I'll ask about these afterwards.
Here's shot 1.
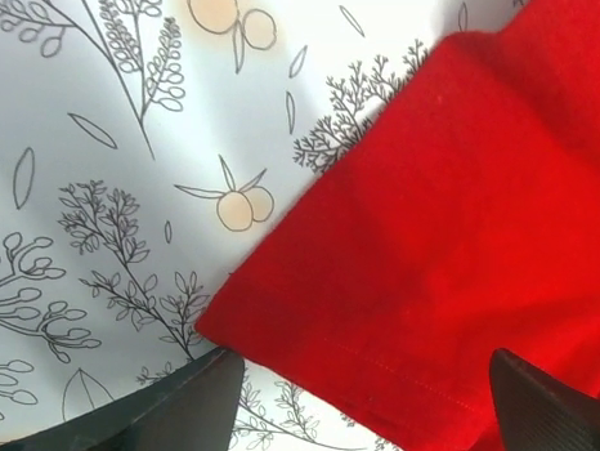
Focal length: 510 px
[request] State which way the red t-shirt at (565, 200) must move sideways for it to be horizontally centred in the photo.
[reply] Left
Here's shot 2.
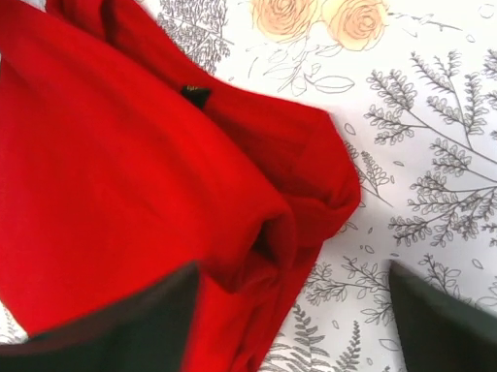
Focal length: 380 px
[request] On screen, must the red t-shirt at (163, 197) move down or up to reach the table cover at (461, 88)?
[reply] Up
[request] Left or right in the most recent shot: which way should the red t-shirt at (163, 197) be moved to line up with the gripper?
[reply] Right
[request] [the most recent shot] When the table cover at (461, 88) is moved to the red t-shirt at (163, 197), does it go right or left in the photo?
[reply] Left
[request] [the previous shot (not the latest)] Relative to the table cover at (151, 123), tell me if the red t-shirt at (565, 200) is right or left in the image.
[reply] Right
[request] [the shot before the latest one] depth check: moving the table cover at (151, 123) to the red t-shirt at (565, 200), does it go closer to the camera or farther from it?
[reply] Farther
